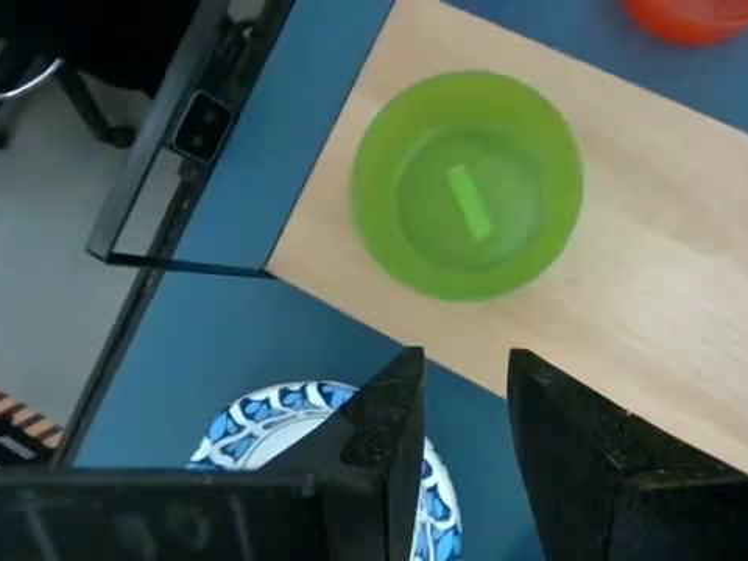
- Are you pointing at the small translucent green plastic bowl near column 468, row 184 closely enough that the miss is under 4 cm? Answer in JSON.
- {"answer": true}
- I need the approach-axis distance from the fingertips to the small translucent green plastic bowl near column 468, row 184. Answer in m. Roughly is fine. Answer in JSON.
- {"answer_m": 0.21}
